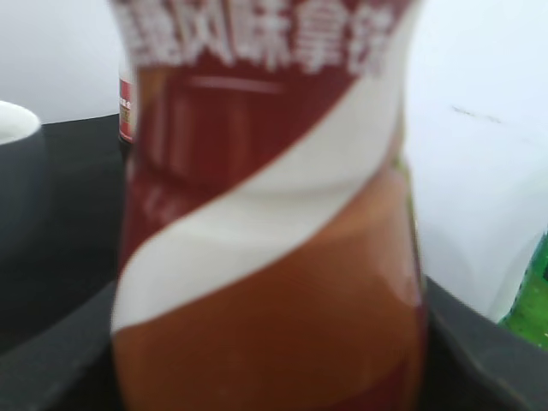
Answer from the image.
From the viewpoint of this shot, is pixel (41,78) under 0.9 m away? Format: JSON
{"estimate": true}

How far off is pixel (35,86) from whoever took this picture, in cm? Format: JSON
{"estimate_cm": 58.0}

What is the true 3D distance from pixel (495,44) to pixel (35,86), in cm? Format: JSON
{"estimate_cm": 55.9}

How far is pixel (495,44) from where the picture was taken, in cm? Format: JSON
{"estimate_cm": 33.7}

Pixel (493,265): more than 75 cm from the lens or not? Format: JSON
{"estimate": false}

